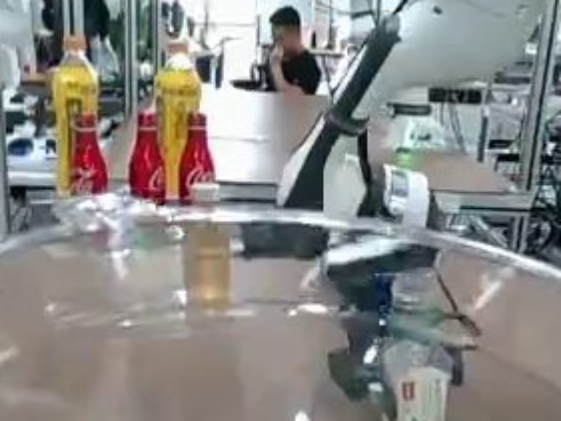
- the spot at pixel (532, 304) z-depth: 0.162 m.
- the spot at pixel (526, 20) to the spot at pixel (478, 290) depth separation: 0.502 m.
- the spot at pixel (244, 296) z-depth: 0.185 m.
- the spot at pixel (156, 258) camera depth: 0.178 m.
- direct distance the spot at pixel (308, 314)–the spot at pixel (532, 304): 0.052 m.
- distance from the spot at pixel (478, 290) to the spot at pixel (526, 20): 0.557 m.
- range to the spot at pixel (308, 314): 0.185 m.
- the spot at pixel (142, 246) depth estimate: 0.176 m.
